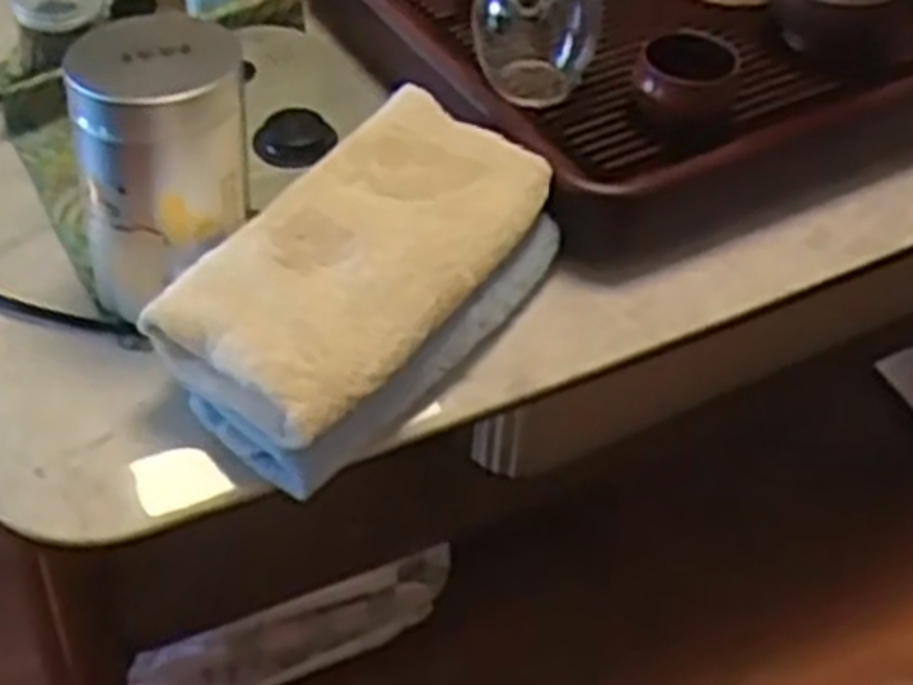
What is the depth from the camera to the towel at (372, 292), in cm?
69.1
